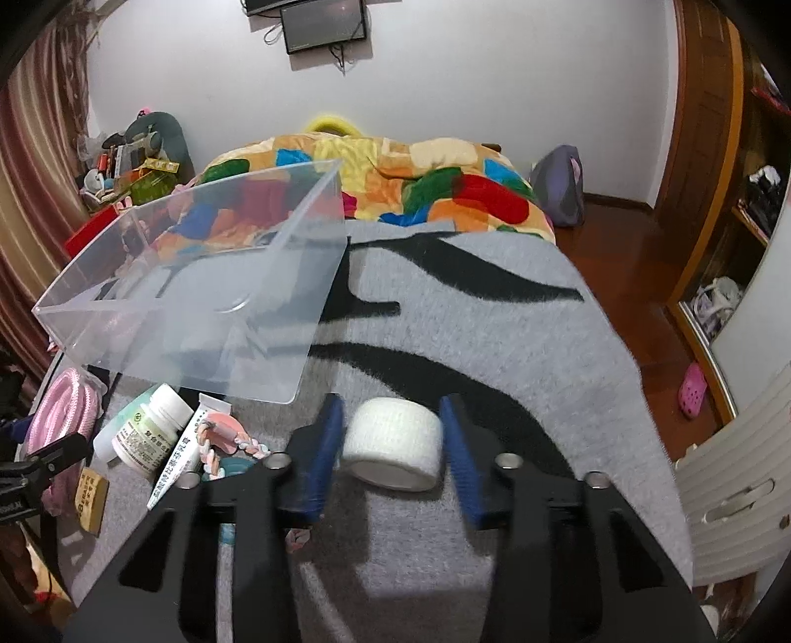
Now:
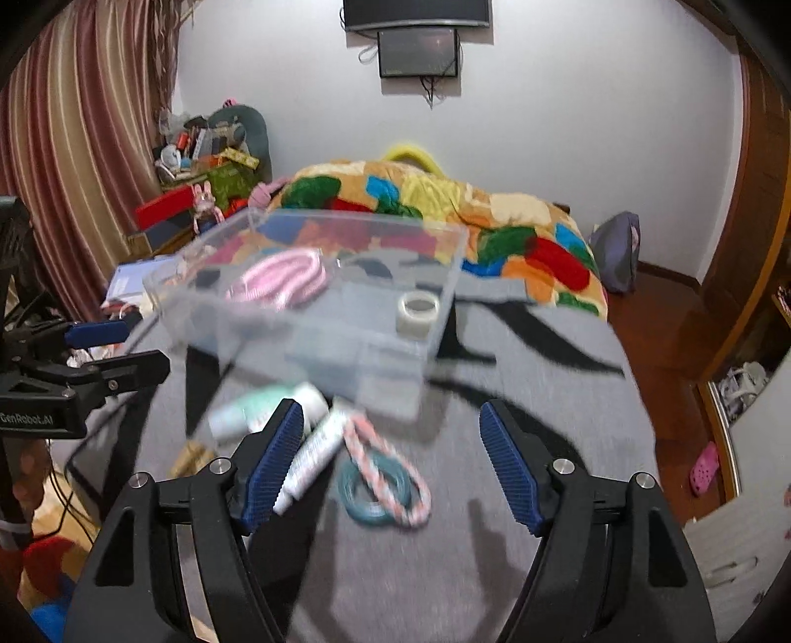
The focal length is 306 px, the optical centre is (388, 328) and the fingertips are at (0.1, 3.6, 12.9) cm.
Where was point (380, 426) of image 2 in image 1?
[250, 418]
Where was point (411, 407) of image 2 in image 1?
[287, 387]
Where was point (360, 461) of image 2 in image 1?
[209, 469]
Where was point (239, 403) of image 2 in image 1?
[117, 419]
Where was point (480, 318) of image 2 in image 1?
[380, 261]
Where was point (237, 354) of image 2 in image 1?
[123, 364]
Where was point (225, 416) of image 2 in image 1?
[105, 435]
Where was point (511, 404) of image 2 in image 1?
[424, 359]
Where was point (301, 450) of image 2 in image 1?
[167, 463]
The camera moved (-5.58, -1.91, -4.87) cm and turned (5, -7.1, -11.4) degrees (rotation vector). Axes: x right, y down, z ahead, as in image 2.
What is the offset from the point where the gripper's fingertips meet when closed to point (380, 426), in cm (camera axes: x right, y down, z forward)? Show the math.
Same point in image 1: (250, 418)
Lens distortion: too large to triangulate
Depth: about 19.5 cm
Right of the camera: about -0.5 cm
Down from the camera: about 6.5 cm
Offset = (right, down, depth) - fingertips = (-0.5, 6.5, 19.5) - (0.1, 3.6, 12.9) = (-0.6, 2.9, 6.6) cm
Between the fingers? no
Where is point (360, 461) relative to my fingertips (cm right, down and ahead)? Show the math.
Same point in image 1: (209, 469)
Lens distortion: too large to triangulate
Depth: about 15.2 cm
Right of the camera: about -1.5 cm
Down from the camera: about 7.1 cm
Offset = (right, down, depth) - fingertips = (-1.5, 7.1, 15.2) - (0.1, 3.6, 12.9) = (-1.6, 3.5, 2.3) cm
Between the fingers? no
